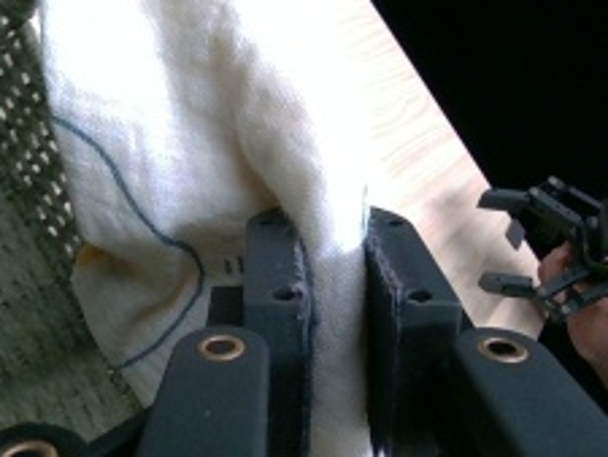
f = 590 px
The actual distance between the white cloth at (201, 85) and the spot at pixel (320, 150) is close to 4.0 centimeters.
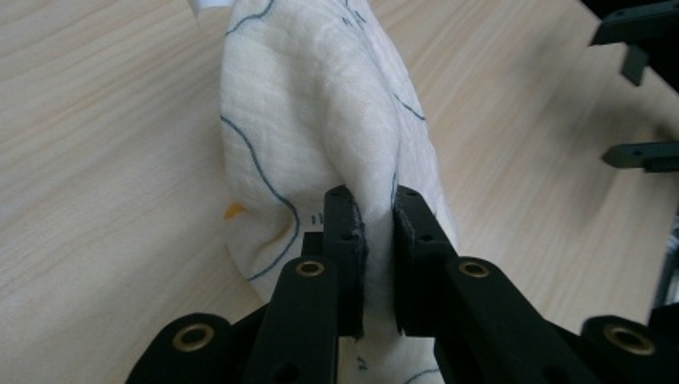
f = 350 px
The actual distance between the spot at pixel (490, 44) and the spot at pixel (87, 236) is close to 27.7 centimeters.
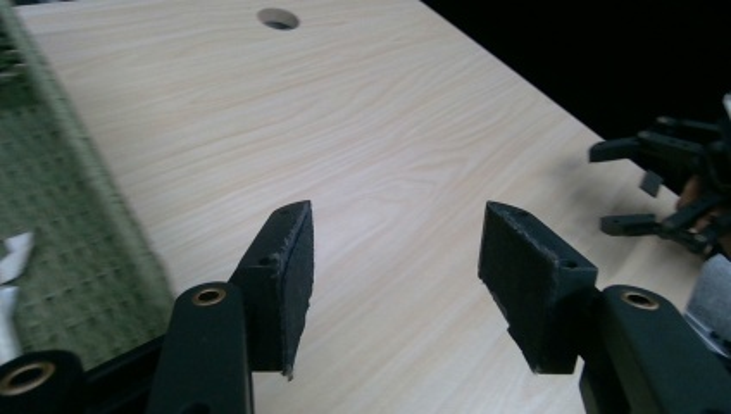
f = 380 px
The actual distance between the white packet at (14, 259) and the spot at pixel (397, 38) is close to 44.9 centimeters.
